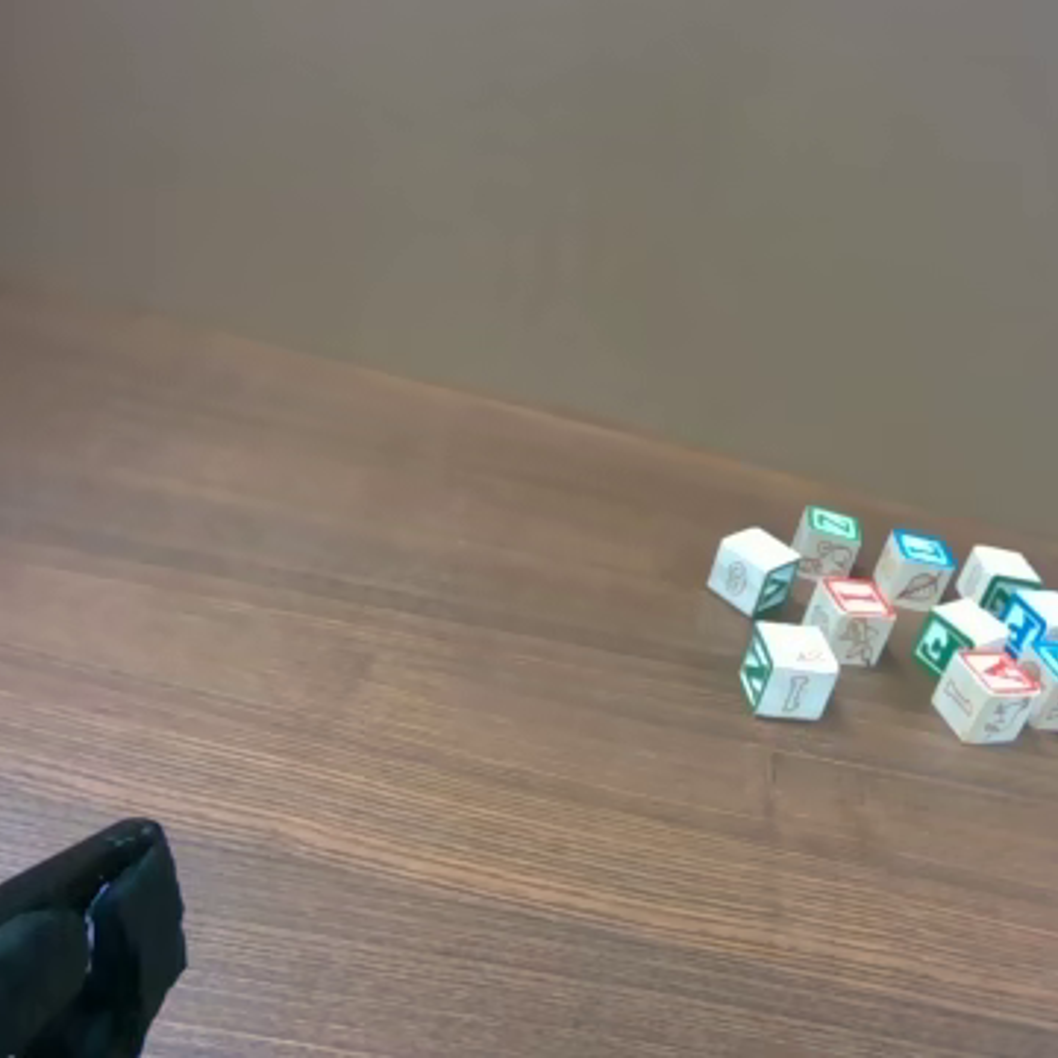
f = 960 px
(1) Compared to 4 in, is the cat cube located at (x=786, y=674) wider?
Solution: Nope
